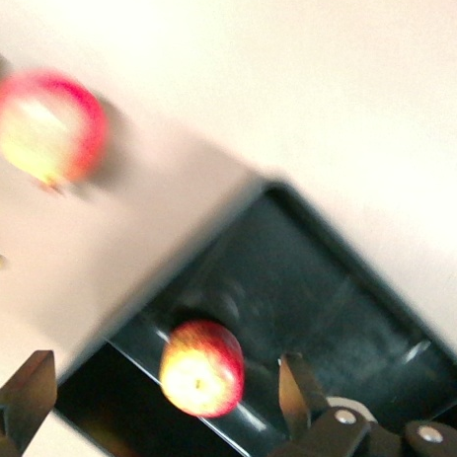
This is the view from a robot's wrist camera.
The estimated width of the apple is 6.9 cm.
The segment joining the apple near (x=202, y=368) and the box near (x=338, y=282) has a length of 13.7 cm.
